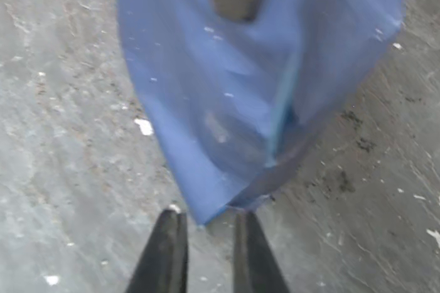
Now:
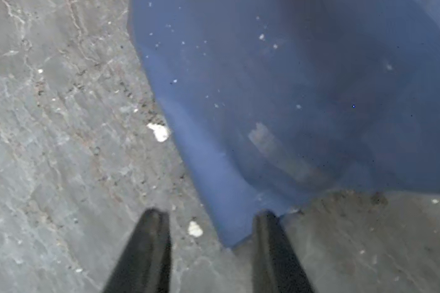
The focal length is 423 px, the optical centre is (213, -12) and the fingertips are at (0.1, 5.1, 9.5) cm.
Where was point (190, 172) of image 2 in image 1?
[169, 160]
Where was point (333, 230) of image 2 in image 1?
[302, 214]
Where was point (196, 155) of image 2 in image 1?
[173, 144]
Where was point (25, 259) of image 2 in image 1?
[24, 233]
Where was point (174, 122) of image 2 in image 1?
[153, 116]
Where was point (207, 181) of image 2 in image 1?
[183, 167]
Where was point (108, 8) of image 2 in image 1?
[103, 19]
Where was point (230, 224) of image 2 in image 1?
[202, 205]
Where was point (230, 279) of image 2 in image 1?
[205, 255]
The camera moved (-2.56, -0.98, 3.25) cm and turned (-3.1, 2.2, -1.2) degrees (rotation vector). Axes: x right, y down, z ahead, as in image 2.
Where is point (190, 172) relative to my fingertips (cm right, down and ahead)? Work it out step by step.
Match in image 1: (169, 160)
Lens distortion: small
With the camera's turn undone = (169, 160) rotated by (3.1, -2.2, 1.2) degrees = (150, 134)
Parallax in x = 150 - 190 = -40 px
Pixels from centre = 150 - 213 = -63 px
Depth = (focal length × move right - pixels from centre × move ahead) / parallax = (423 × (-2.56) - (-63) × 3.25) / (-40) = (-1082.88 - (-204.75)) / (-40) = -878.13 / (-40) = 22.0 cm
Right of the camera ≈ -1.2 cm
Down from the camera ≈ 8.9 cm
Offset = (right, down, depth) - fingertips = (-1.2, 8.9, 22.0) - (0.1, 5.1, 9.5) = (-1.3, 3.8, 12.5) cm
Between the fingers? no
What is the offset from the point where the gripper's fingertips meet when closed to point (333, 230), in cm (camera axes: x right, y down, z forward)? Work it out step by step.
Match in image 1: (302, 214)
Lens distortion: small
With the camera's turn undone = (302, 214) rotated by (3.1, -2.2, 1.2) degrees = (279, 186)
Parallax in x = 279 - 333 = -54 px
Pixels from centre = 279 - 213 = 66 px
Depth = (focal length × move right - pixels from centre × move ahead) / parallax = (423 × (-2.56) - 66 × 3.25) / (-54) = (-1082.88 - 214.5) / (-54) = -1297.38 / (-54) = 24.0 cm
Right of the camera ≈ 6.8 cm
Down from the camera ≈ 12.9 cm
Offset = (right, down, depth) - fingertips = (6.8, 12.9, 24.0) - (0.1, 5.1, 9.5) = (6.7, 7.8, 14.5) cm
Between the fingers? no
